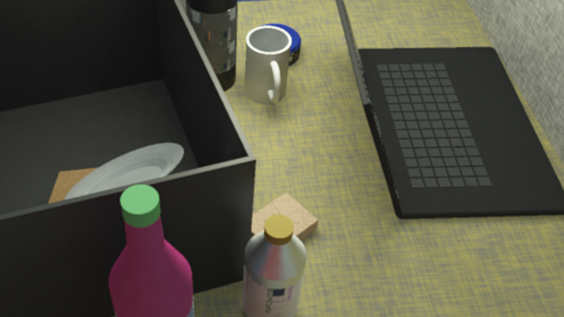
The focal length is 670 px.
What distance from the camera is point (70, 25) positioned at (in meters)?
0.926

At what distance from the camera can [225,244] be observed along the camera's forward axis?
749 millimetres

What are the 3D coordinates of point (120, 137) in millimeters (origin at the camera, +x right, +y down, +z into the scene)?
(-237, -31, 966)

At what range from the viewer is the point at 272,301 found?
72.3 centimetres

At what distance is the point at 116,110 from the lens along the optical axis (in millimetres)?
1003

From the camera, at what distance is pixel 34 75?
96.2 cm

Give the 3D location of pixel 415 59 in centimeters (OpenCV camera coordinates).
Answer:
(22.0, -16.4, 112.5)

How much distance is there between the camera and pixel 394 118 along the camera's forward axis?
3.353 feet

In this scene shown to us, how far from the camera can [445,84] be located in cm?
108.6

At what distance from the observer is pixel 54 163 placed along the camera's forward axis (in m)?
0.923

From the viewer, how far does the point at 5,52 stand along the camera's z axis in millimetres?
916
